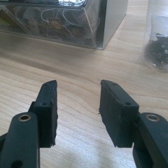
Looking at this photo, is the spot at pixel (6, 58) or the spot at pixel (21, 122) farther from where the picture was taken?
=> The spot at pixel (6, 58).
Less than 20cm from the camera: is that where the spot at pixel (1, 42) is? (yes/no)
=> No.
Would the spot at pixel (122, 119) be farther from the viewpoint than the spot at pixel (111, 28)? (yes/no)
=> No.
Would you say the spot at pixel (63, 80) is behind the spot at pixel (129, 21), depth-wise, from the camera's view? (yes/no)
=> No.
